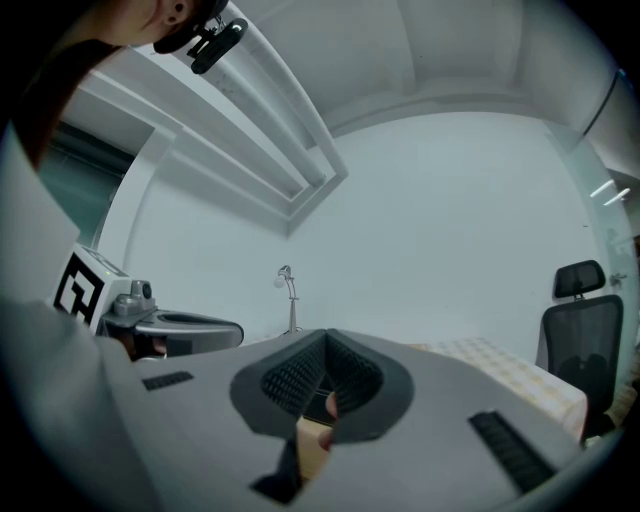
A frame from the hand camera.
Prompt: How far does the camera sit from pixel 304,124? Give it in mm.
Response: Approximately 675 mm.

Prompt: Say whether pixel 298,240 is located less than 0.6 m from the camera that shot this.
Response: No.

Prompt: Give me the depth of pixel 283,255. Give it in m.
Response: Roughly 1.128 m.

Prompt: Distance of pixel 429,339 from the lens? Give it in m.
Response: Maybe 0.605 m.

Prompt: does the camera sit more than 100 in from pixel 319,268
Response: No.

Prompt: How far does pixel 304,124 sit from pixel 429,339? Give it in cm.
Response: Approximately 131.5 cm.

